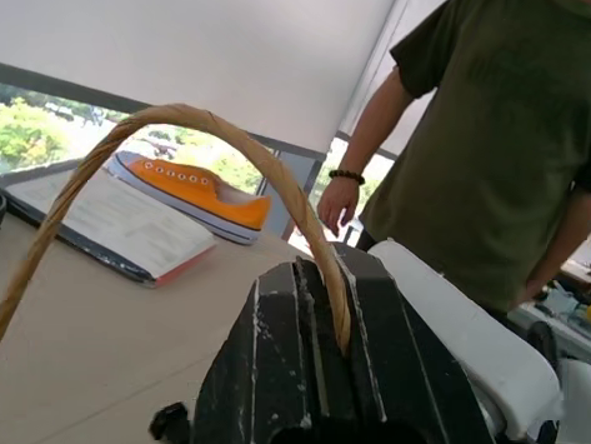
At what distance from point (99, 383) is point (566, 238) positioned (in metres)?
0.986

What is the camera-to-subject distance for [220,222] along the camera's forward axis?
723 millimetres

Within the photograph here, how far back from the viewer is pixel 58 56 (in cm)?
77.6

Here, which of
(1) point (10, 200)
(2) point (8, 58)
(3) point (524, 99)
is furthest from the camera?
(3) point (524, 99)

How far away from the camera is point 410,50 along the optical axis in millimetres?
1095

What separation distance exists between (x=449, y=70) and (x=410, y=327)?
1081 mm

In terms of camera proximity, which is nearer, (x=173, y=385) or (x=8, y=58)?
(x=173, y=385)

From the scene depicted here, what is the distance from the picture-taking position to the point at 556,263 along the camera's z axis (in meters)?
1.048

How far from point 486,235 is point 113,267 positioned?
2.520ft

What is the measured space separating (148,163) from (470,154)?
62.9cm

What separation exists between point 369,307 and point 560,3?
1.081m

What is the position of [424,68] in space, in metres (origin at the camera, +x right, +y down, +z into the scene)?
(0.276, -0.331, 1.092)

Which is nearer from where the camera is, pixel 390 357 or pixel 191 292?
pixel 390 357

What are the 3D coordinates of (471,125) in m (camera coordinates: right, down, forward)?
(0.348, -0.191, 1.006)

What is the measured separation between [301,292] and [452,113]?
103.4cm

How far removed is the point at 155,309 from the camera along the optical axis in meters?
0.453

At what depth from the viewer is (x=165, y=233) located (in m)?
0.574

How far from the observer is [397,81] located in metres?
1.131

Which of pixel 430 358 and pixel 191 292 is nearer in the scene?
pixel 430 358

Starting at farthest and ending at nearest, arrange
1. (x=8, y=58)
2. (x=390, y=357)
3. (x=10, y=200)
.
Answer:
(x=8, y=58), (x=10, y=200), (x=390, y=357)

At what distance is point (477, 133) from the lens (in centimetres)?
100.1

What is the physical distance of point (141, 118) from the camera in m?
0.091

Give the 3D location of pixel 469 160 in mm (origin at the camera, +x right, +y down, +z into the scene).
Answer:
(346, -122, 1012)
